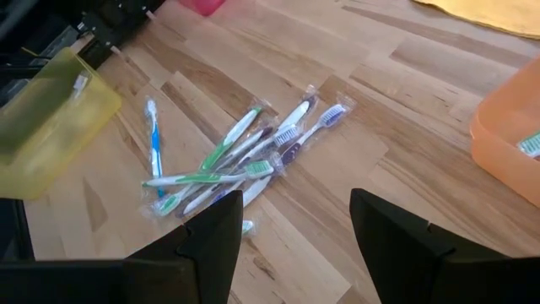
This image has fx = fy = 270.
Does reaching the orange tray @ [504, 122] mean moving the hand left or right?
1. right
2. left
1

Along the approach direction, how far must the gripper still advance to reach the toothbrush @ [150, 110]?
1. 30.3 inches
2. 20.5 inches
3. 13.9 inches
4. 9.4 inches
3

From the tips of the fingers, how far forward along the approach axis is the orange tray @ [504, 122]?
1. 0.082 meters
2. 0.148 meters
2

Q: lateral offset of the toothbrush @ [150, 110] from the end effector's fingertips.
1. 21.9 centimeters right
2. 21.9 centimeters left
2

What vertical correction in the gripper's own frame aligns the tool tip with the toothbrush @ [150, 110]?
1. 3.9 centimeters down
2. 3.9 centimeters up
1

